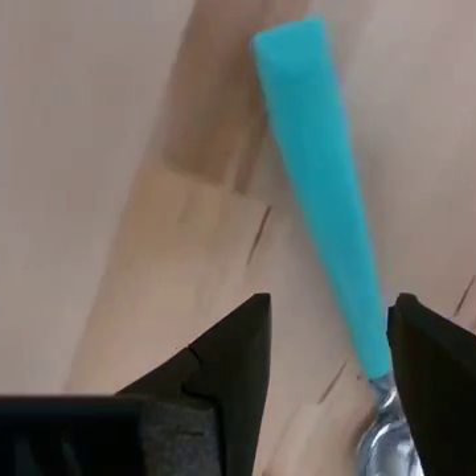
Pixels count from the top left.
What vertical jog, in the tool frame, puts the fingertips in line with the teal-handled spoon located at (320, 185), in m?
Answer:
0.027 metres up.
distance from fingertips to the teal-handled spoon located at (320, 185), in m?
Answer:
0.037 metres.
